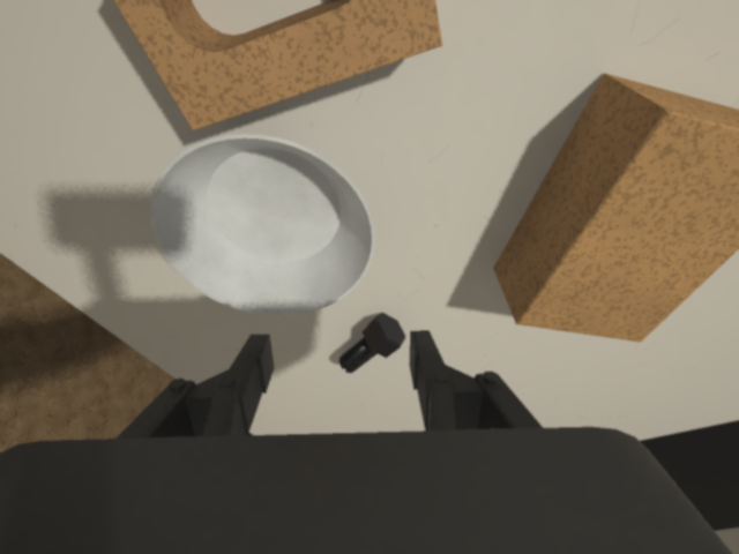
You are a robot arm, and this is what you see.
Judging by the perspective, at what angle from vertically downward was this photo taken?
about 41°
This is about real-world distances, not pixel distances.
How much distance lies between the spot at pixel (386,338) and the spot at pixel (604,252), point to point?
about 13.6cm
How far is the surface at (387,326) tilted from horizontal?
about 89°
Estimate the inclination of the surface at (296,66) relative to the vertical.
about 90°
